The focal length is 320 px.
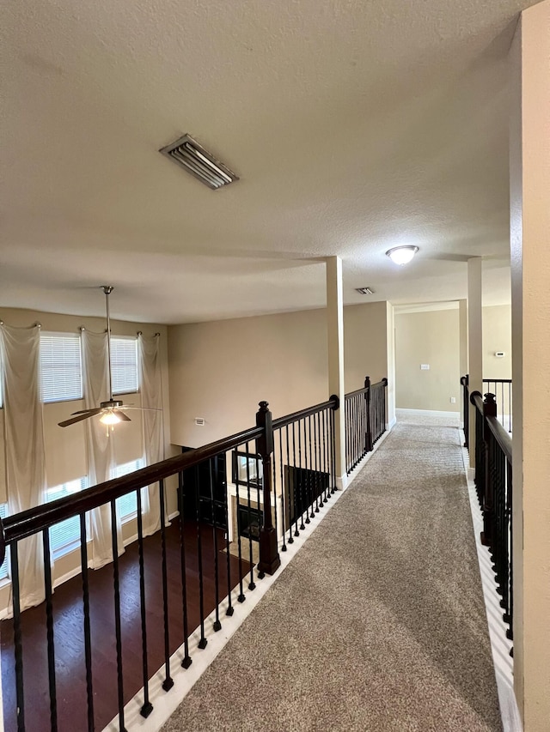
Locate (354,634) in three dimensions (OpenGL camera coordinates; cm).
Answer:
(39, -132, -155)

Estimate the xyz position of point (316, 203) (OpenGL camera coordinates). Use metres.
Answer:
(0.28, 1.09, -2.12)

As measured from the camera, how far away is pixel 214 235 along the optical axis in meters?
2.57

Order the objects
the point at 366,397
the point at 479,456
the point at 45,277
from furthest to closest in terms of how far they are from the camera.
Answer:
1. the point at 366,397
2. the point at 45,277
3. the point at 479,456

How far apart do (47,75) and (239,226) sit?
1424 millimetres

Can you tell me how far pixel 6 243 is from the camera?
2527 millimetres

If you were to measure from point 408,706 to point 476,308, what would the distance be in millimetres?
3330

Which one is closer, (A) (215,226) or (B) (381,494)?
(A) (215,226)

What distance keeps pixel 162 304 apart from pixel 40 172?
3.88 meters

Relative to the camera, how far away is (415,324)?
7715 millimetres

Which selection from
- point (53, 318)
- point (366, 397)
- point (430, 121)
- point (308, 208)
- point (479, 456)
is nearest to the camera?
point (430, 121)

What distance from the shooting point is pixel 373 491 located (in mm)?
3172

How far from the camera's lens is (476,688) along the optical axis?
50.2 inches

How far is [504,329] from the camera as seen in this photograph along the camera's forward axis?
644 centimetres

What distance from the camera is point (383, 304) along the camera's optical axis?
19.1 ft

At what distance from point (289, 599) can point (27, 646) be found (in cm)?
490

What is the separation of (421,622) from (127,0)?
2.71 meters

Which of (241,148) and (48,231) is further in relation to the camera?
(48,231)

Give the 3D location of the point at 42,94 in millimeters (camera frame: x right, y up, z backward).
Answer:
(-871, 1017, -1185)

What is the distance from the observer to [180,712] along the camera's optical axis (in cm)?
124

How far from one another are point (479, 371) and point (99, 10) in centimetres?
378

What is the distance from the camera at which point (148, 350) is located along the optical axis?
7.72 meters

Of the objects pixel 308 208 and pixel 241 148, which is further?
pixel 308 208
